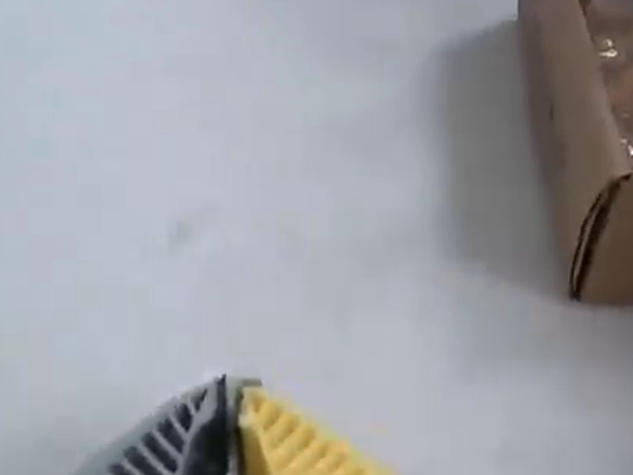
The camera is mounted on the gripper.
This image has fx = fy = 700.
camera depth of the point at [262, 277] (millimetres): 218
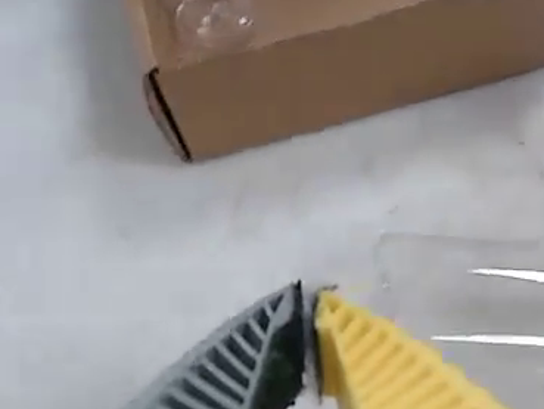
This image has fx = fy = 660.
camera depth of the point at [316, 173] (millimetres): 289
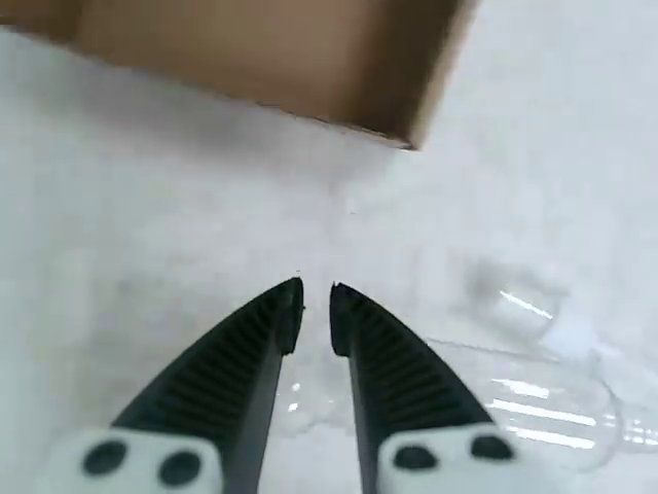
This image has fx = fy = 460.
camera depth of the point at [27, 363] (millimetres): 224
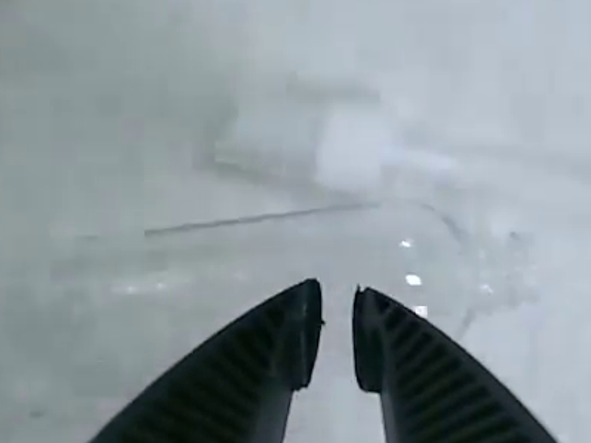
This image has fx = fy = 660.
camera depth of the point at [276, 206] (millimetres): 182
